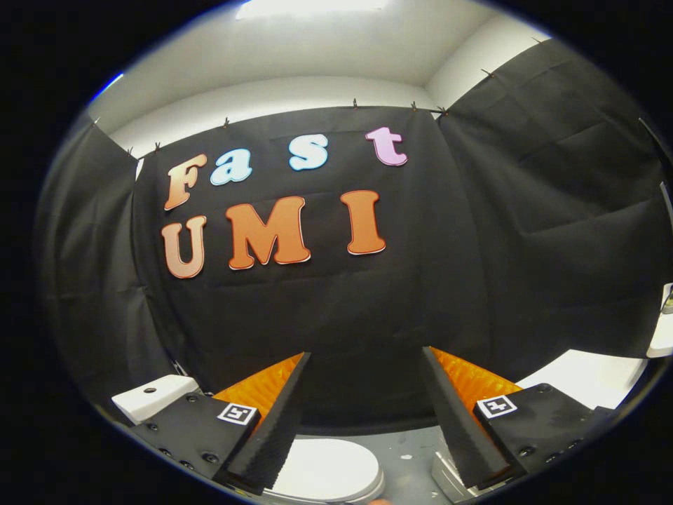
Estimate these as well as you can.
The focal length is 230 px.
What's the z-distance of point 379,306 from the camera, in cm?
99.6 centimeters
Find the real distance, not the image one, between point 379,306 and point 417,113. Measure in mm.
1485 millimeters
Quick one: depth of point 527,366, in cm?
74.1 centimeters
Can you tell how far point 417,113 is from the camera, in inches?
49.7 inches
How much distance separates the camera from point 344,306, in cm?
99.3 centimeters
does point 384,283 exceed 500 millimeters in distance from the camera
yes
